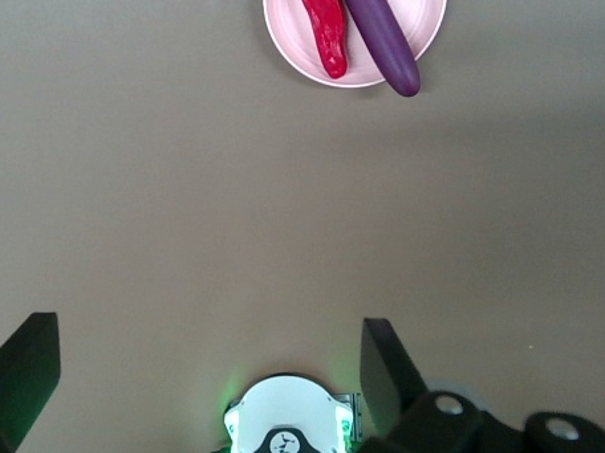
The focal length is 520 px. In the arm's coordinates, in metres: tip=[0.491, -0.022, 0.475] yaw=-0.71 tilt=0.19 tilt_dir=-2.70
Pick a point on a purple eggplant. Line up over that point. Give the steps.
Purple eggplant: at (366, 3)
Where the gripper would land: (264, 104)
Gap right in the picture ≈ 0.108 m
Gap up in the picture ≈ 0.115 m
Picture right, in the arm's axes = (cos(yaw), sin(yaw)) = (cos(-0.71), sin(-0.71)) = (0.758, -0.652)
Picture up, in the arm's axes = (-sin(yaw), cos(yaw)) = (0.652, 0.758)
Move = gap right × picture right + gap up × picture up = 0.108 × (0.758, -0.652) + 0.115 × (0.652, 0.758) = (0.157, 0.017) m
New position = tip + move = (0.491, -0.022) + (0.157, 0.017) = (0.648, -0.005) m
Length of the move = √(0.157² + 0.017²) = 0.158 m
Already lined up (within 0.02 m)? 0.158 ≥ 0.02, so no
